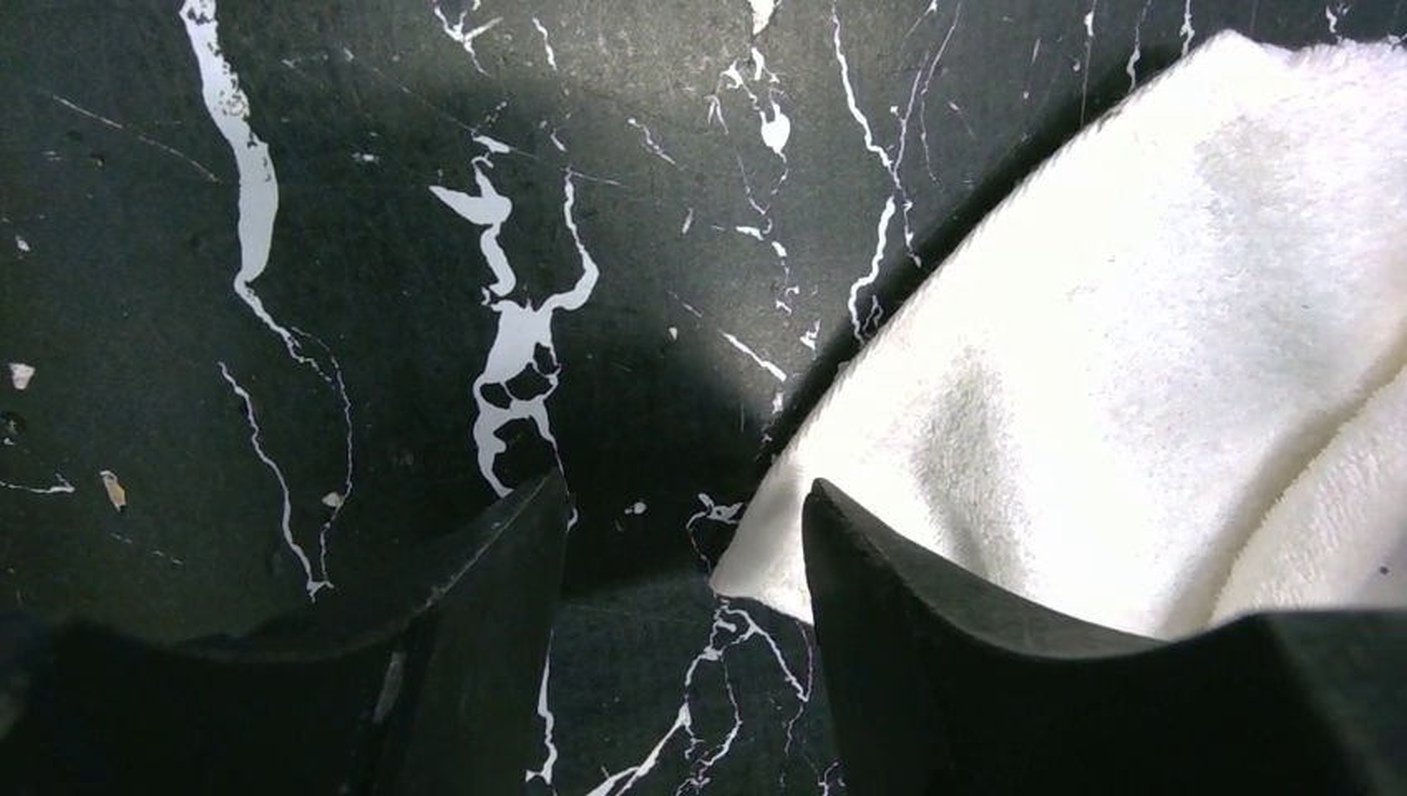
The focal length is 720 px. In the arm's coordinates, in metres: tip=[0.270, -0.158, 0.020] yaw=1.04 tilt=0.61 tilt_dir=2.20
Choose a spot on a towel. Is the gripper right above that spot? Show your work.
Towel: at (1110, 418)
Where the gripper would land: (673, 481)
Error right in the picture ≈ 0.109 m
Error up in the picture ≈ 0.006 m
Picture right, in the arm's axes = (cos(yaw), sin(yaw)) = (cos(1.04), sin(1.04)) = (0.506, 0.862)
Picture up, in the arm's axes = (-sin(yaw), cos(yaw)) = (-0.862, 0.506)
Move = error right × picture right + error up × picture up = 0.109 × (0.506, 0.862) + 0.006 × (-0.862, 0.506) = (0.050, 0.097) m
New position = tip + move = (0.270, -0.158) + (0.050, 0.097) = (0.320, -0.061) m
Distance to move = √(0.050² + 0.097²) = 0.109 m
Lined up (within 0.02 m)? 0.109 ≥ 0.02, so no
